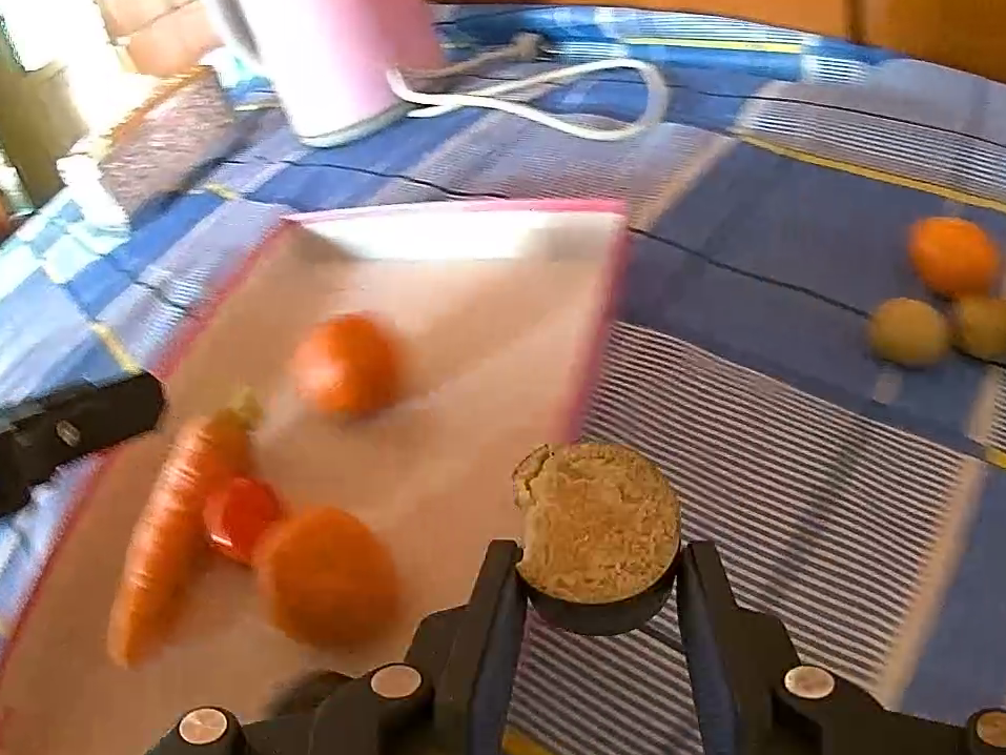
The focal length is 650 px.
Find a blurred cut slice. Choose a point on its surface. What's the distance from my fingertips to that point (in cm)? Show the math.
Where the fingertips would meet: at (603, 564), depth ≈ 12.9 cm
Blurred cut slice: at (599, 521), depth ≈ 11.3 cm
Ahead = object depth − fingertip depth = 11.3 − 12.9 = -1.6 cm
Right of the fingertips ≈ -0.1 cm
Down from the fingertips ≈ -1.3 cm
Total distance = √(ahead² + right² + down²) = √((-1.6)² + (-0.1)² + (-1.3)²) = 2.1 cm
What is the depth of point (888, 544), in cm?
17.6
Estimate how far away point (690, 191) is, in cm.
31.7
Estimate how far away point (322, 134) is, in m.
0.461
